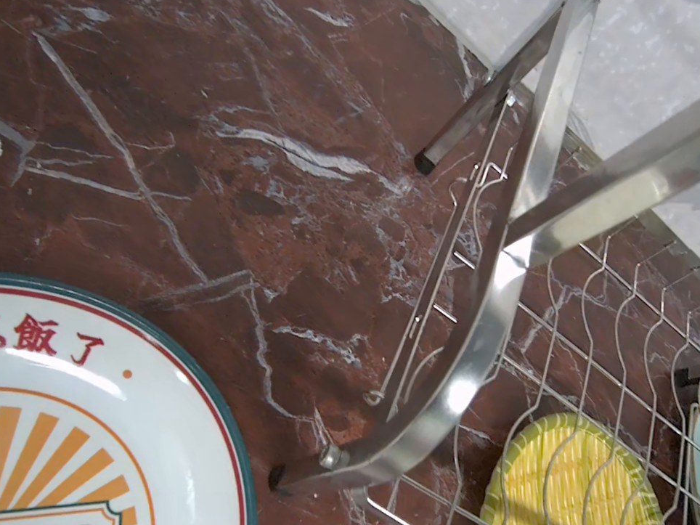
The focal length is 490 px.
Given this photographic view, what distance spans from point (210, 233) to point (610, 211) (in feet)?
0.677

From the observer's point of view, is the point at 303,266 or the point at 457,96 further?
the point at 457,96

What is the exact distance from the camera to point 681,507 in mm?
374

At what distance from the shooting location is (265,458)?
246mm

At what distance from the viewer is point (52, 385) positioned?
21.4 cm

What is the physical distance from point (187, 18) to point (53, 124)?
104 mm

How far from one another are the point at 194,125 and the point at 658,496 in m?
0.427

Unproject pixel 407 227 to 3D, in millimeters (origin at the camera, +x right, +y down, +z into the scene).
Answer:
(40, -20, 338)

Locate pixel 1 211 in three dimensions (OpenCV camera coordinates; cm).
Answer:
(-15.5, -1.9, 23.7)

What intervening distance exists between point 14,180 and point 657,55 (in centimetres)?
46.6

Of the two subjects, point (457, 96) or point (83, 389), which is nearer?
point (83, 389)

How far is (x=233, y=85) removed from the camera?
317 millimetres

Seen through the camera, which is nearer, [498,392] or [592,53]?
[498,392]

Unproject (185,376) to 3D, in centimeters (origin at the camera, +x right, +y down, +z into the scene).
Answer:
(-7.4, 5.0, 22.6)

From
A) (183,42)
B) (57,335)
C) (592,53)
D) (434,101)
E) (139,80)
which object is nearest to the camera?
(57,335)

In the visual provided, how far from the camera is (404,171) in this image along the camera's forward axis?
0.355 metres

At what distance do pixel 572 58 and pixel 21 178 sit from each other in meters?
0.254

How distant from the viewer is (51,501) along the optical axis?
0.200 m

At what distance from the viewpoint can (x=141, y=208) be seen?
265 mm

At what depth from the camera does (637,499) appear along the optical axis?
0.327 meters

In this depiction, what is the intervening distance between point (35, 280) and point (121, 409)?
60 mm

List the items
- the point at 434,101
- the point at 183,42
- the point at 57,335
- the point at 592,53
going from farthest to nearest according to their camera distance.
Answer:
1. the point at 592,53
2. the point at 434,101
3. the point at 183,42
4. the point at 57,335

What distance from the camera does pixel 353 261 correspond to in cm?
31.0
